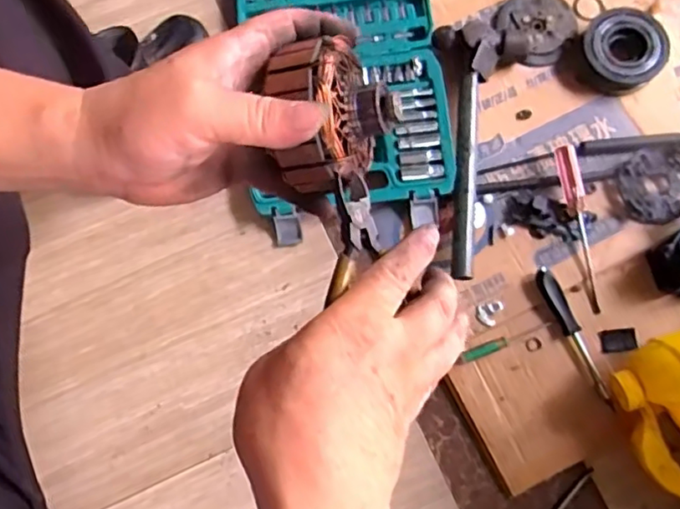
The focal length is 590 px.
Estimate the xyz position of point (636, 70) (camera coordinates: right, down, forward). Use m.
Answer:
(0.379, -0.235, 0.762)

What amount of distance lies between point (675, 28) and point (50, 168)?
83.5 centimetres

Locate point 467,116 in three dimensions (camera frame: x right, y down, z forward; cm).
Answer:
(15.7, -17.0, 73.4)

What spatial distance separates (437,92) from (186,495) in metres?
0.574

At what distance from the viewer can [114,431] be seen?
702 mm

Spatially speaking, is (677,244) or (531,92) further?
(531,92)

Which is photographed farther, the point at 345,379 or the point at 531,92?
the point at 531,92

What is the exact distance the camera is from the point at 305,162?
29.0cm

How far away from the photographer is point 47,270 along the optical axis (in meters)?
0.742

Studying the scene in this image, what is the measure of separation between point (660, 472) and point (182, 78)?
2.055 ft

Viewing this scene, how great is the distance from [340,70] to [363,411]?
6.55 inches

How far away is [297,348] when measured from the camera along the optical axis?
25.4 cm

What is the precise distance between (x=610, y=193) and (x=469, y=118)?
19.7 cm

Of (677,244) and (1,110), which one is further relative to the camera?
(677,244)

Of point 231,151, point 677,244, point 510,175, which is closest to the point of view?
point 231,151

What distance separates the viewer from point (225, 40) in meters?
0.281

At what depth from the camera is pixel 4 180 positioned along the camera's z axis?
0.932ft

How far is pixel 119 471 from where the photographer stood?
69.4 centimetres

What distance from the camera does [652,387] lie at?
1.997 feet

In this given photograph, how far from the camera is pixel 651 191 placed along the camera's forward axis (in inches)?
28.66

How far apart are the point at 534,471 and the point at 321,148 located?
1.760 feet

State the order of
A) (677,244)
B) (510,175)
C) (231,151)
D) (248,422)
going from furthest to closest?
1. (510,175)
2. (677,244)
3. (231,151)
4. (248,422)

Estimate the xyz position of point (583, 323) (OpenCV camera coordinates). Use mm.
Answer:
(285, 80, 701)
